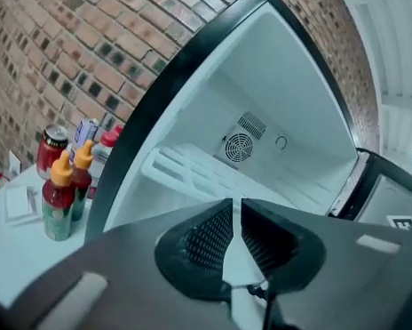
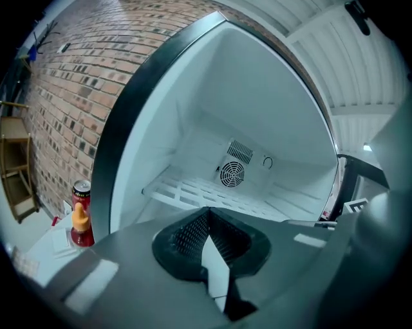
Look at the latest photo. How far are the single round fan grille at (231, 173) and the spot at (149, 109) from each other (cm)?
26.2 centimetres.
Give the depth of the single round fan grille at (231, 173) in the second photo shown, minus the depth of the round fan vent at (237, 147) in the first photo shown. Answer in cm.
-6.8 centimetres.
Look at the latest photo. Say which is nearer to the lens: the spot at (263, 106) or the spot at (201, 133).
The spot at (263, 106).
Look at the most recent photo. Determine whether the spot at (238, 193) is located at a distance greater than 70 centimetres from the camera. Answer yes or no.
No.
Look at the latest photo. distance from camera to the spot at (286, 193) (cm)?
25.2 centimetres.
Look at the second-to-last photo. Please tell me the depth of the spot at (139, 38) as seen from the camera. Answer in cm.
29.1 centimetres.
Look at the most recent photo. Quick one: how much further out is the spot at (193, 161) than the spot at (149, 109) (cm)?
21.2 centimetres.
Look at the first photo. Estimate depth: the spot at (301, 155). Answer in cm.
34.4 centimetres.
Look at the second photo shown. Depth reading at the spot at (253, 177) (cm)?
31.1 centimetres.
